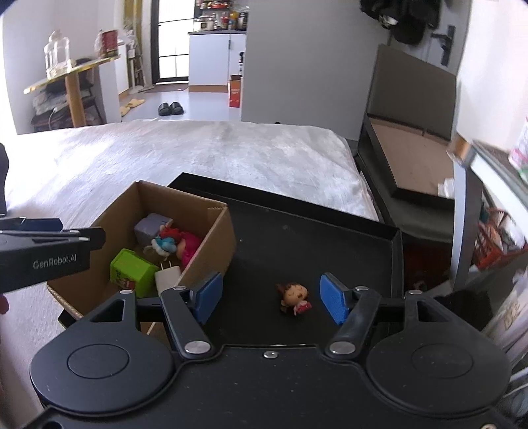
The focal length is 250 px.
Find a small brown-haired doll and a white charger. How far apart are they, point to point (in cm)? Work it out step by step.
Small brown-haired doll: pixel (294, 294), depth ≈ 28.3 cm
White charger: pixel (167, 277), depth ≈ 28.0 cm
Difference across the image ≈ 15.6 cm
Depth difference = 28.3 - 28.0 = 0.3 cm
Straight-line distance = √(difference across the image² + depth difference²) = √(15.6² + 0.3²) = 15.6 cm
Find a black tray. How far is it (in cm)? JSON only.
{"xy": [288, 239], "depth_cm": 37.9}
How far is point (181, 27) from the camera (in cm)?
222.7
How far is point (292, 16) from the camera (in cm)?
110.5
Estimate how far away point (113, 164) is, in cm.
52.3
